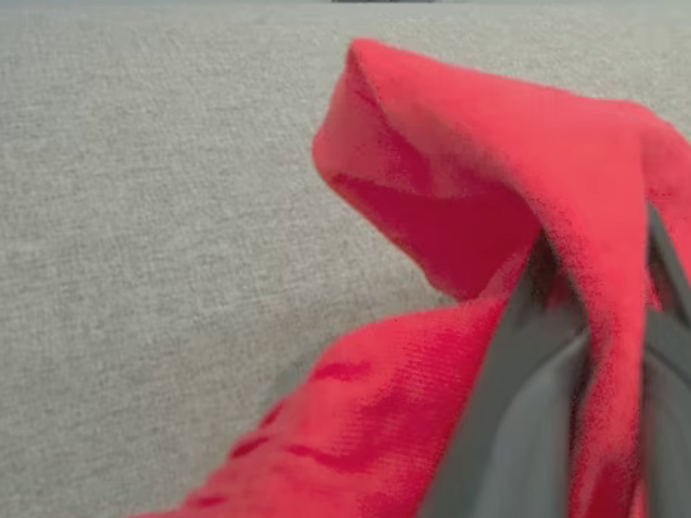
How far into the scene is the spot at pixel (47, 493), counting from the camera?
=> 0.206 metres
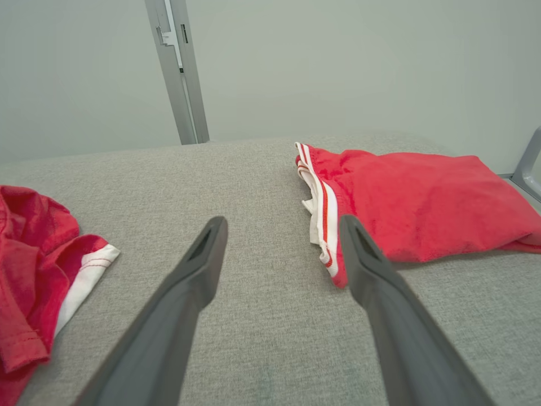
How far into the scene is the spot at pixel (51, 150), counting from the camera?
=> 0.685 metres
